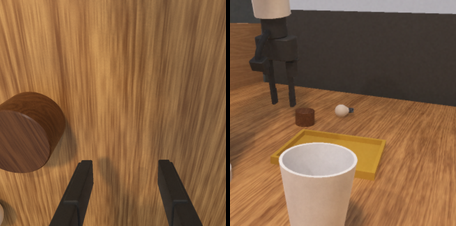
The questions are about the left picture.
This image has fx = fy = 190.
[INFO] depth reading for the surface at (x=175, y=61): 12.6 cm
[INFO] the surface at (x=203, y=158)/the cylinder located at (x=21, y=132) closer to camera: the cylinder located at (x=21, y=132)
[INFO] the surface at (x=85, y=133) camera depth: 15.3 cm
